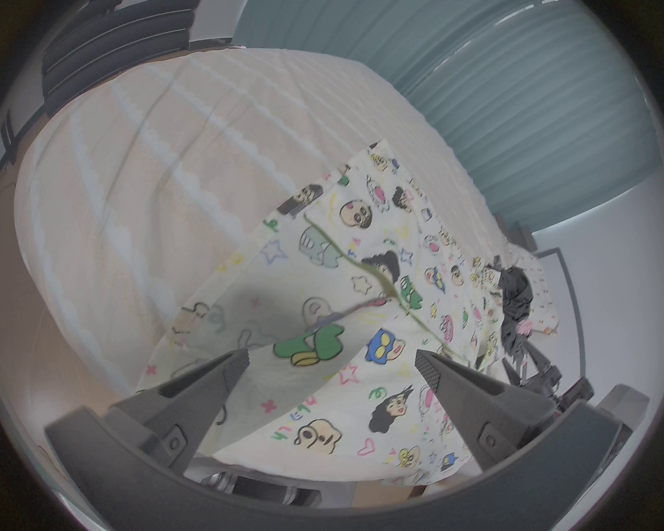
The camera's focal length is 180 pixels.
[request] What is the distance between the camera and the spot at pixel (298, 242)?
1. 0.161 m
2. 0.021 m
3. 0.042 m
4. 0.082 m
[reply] 1.
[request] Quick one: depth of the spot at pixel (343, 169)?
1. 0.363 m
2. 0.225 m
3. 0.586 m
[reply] 2.
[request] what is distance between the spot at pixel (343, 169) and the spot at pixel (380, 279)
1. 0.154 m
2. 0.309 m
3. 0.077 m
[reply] 1.
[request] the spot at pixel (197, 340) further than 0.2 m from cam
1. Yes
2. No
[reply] 2.
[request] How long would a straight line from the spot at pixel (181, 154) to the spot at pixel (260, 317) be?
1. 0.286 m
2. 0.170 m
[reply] 2.
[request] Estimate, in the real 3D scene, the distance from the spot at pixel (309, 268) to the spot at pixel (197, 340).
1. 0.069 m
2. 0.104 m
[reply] 2.
